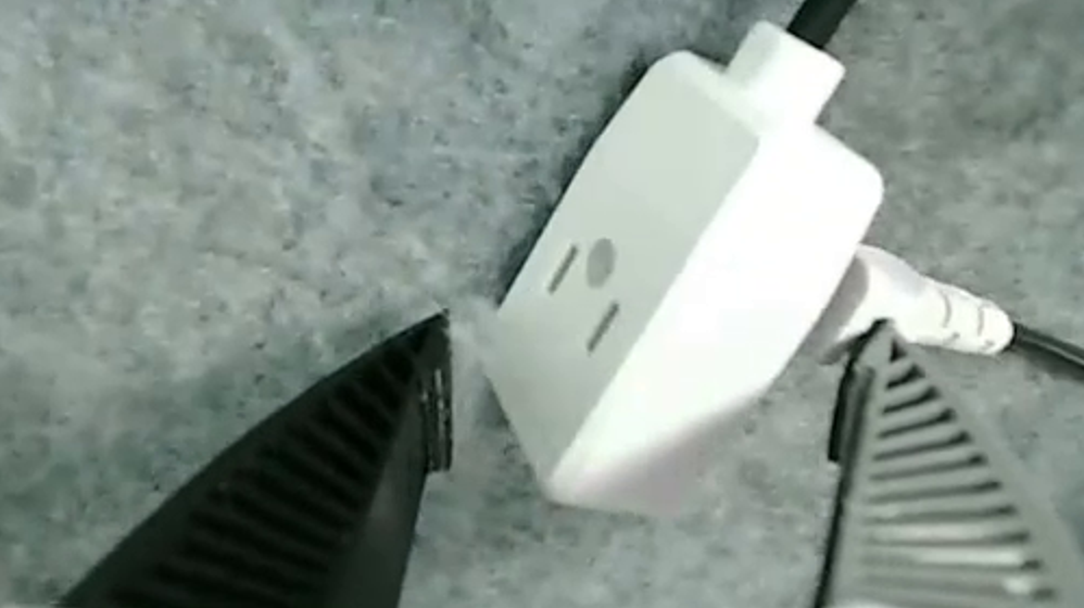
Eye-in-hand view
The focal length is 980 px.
<question>How big is the white plug at (691, 252) along its longest side?
1: 15.5 cm
2: 7.8 cm
3: 11.0 cm
4: 5.5 cm</question>
<answer>4</answer>
<question>Teleop here, how wide is the white plug at (691, 252) so I can set the jaws?
1: 8.7 cm
2: 3.1 cm
3: 1.9 cm
4: 5.2 cm</question>
<answer>2</answer>
<question>Tell me the distance between the camera and the white plug at (691, 252).
1: 2.1 cm
2: 10.0 cm
3: 6.0 cm
4: 3.6 cm</question>
<answer>2</answer>
